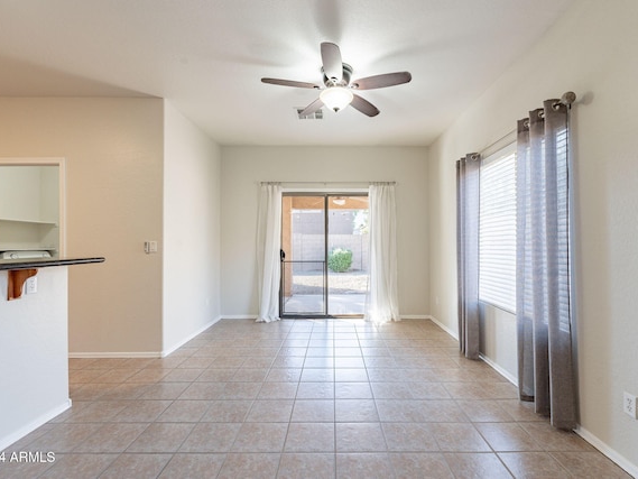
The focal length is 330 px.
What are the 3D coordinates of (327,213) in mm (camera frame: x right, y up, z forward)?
(156, 419, 5369)

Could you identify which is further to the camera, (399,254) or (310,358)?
(399,254)

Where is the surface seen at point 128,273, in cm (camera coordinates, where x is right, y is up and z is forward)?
(-200, -36, 358)

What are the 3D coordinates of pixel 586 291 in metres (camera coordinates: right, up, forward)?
(1.61, -0.31, 1.91)

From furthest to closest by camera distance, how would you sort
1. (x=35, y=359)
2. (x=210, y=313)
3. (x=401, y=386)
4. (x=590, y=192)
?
(x=210, y=313)
(x=401, y=386)
(x=35, y=359)
(x=590, y=192)

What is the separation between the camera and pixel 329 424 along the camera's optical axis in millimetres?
2214

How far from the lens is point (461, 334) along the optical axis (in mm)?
3530

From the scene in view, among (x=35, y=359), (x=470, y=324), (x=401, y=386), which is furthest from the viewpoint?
(x=470, y=324)

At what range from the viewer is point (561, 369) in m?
2.00

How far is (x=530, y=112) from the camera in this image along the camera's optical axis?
89.0 inches

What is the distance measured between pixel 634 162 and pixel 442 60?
1650 millimetres

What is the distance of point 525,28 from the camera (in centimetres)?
228

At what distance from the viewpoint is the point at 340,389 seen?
8.95 ft

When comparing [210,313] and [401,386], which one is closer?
[401,386]

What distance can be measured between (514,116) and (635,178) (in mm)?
1346

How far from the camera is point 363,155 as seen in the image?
206 inches

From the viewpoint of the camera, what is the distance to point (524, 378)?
2409mm

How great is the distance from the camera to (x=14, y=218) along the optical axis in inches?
184

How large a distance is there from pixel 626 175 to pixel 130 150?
4129 millimetres

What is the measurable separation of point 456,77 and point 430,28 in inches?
32.7

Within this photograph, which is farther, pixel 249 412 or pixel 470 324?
pixel 470 324

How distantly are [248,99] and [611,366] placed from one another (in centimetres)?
366

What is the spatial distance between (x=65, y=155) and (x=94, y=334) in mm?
1908
